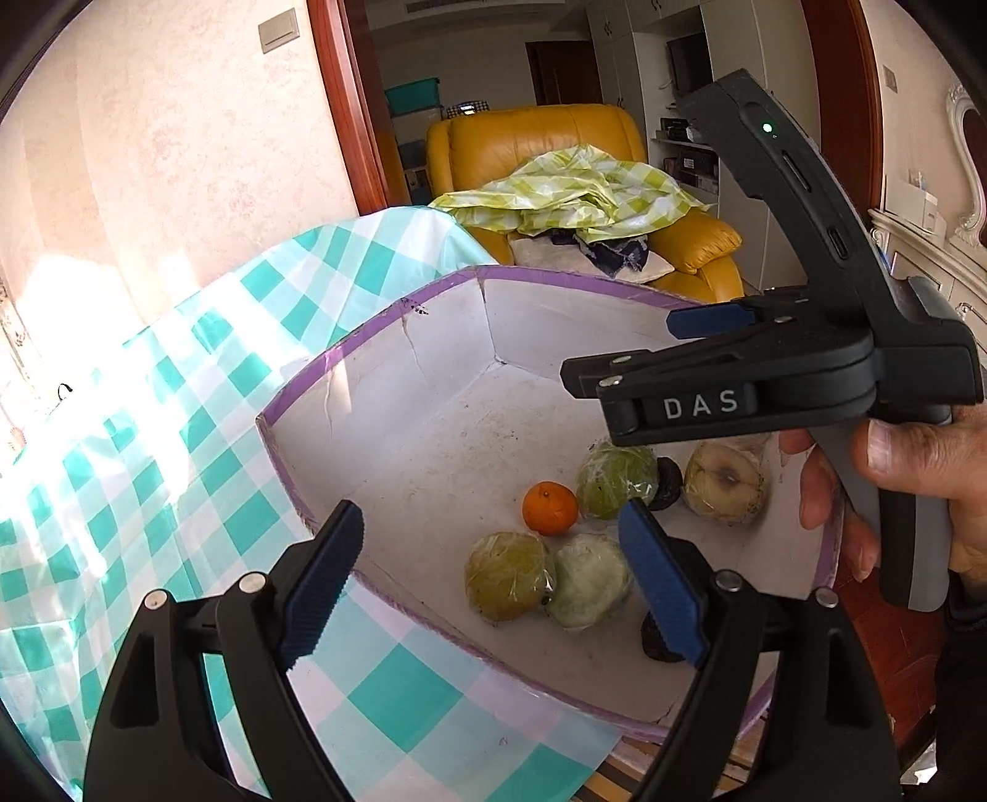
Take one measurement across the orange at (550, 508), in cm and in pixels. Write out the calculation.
Actual size ≈ 3.8 cm
Edge pixels: (525, 496), (575, 521)
Size in the image = √((575 − 525)² + (521 − 496)²) = 56 px
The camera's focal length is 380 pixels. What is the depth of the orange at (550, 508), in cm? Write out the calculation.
Depth = focal length × actual size ÷ size in the image = 380 × 3.8 ÷ 56 = 25.8 cm
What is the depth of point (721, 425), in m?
0.088
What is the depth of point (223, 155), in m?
0.545
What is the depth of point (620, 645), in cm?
18.8
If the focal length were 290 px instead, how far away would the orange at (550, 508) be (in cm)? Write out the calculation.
Depth = focal length × actual size ÷ size in the image = 290 × 3.8 ÷ 56 = 19.7 cm
